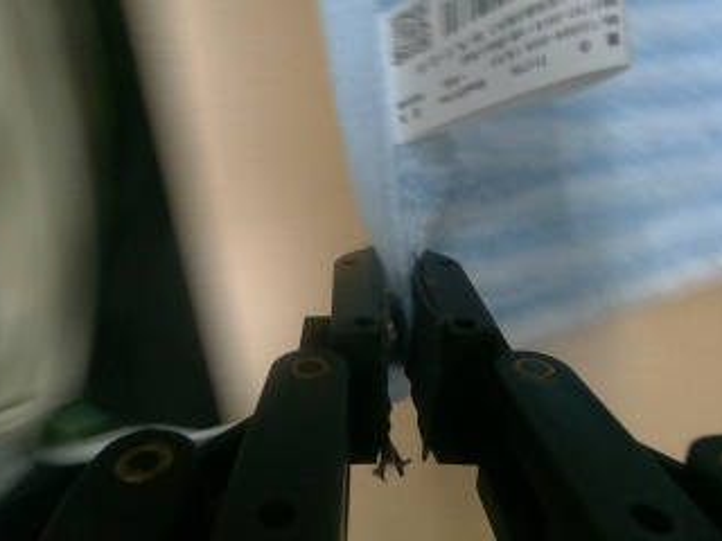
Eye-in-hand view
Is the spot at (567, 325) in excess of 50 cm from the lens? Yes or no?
No

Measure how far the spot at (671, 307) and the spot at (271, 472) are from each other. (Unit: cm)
20.8

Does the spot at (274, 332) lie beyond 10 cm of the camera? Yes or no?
Yes

